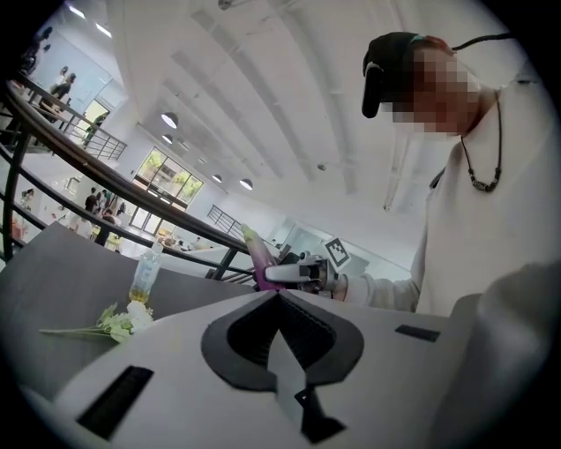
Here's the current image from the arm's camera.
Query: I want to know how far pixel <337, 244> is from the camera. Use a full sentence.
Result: The photo places pixel <337, 244> at a depth of 0.28 m.
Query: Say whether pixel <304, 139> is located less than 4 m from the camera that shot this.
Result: yes
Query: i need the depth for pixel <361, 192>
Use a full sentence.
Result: From the viewpoint of this photo, pixel <361, 192> is 3.42 m away.
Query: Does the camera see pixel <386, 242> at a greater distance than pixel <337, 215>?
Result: no
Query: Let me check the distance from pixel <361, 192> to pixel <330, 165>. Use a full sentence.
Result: Pixel <361, 192> and pixel <330, 165> sit about 1.19 m from each other.
